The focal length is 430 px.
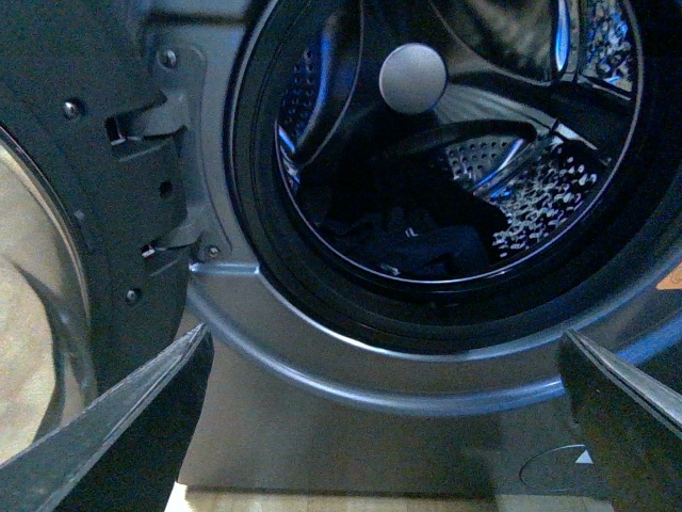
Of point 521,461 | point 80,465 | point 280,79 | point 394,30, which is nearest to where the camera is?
point 80,465

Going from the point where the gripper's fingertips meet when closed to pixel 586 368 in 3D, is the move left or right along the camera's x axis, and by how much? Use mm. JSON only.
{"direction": "right", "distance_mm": 41}

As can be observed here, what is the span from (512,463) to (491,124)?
0.547 meters

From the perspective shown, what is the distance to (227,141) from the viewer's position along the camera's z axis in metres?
0.297

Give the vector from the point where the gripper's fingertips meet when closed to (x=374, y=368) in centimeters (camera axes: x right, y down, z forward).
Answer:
(2.4, 9.0, 33.1)

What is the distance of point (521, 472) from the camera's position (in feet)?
1.774

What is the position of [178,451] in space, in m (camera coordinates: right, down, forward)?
(-0.033, 0.039, 0.086)

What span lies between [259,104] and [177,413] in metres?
0.249

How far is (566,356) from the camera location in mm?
96

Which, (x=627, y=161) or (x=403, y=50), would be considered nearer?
(x=627, y=161)

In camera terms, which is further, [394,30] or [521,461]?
[394,30]

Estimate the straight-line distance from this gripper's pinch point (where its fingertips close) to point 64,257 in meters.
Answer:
0.185

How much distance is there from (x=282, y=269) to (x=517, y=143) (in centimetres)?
58.9

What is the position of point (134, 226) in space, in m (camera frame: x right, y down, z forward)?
(-0.126, -0.022, 0.259)

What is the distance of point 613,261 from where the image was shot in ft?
1.239

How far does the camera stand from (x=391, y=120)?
2.410ft

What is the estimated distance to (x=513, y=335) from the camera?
16.53 inches

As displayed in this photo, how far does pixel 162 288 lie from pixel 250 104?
14.2cm

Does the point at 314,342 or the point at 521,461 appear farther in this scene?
the point at 521,461

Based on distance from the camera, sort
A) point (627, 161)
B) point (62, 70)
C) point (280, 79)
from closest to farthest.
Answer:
1. point (62, 70)
2. point (280, 79)
3. point (627, 161)

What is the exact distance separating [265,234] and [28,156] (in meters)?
0.174

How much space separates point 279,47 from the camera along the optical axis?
27.0cm

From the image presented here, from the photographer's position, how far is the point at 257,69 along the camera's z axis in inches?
10.84

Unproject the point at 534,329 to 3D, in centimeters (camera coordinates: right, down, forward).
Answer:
(19.0, 6.6, 41.6)

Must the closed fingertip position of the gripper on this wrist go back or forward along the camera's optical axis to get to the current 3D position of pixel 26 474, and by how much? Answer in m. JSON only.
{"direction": "back", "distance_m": 0.043}

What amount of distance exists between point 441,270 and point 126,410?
1.515ft

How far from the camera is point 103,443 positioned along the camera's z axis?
63mm
